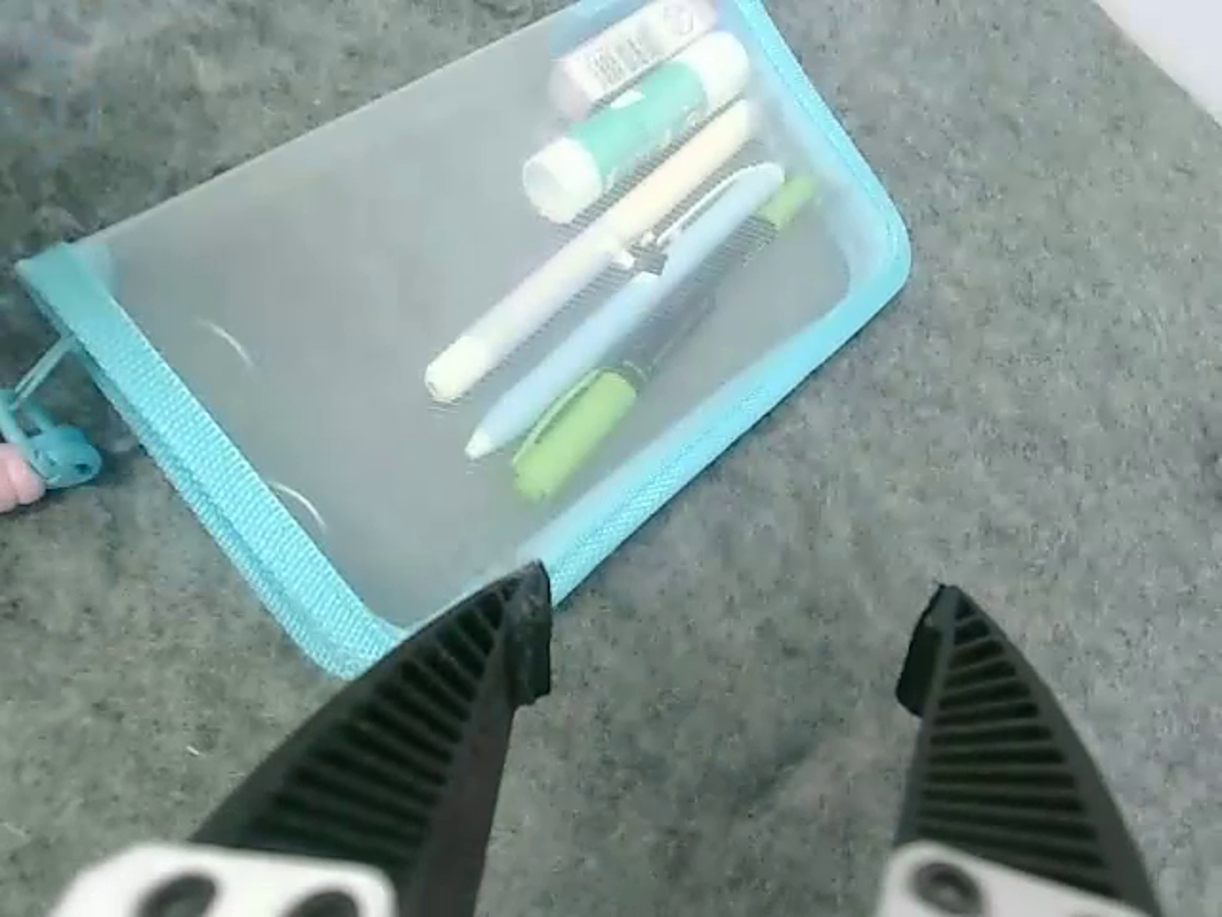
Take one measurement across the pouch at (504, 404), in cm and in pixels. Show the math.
Physical span ≈ 14.0 cm
Endpoints: (366, 107), (585, 576)
Span in the image = √((585 − 366)² + (576 − 107)²) = 518 px
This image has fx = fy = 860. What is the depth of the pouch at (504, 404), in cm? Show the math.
Depth = focal length × physical span ÷ span in the image = 860 × 14.0 ÷ 518 = 23.2 cm
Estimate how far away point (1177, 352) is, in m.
0.336
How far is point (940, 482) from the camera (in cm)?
27.7
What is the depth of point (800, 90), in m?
0.295
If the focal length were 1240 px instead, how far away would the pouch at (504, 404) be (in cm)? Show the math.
Depth = focal length × physical span ÷ span in the image = 1240 × 14.0 ÷ 518 = 33.5 cm
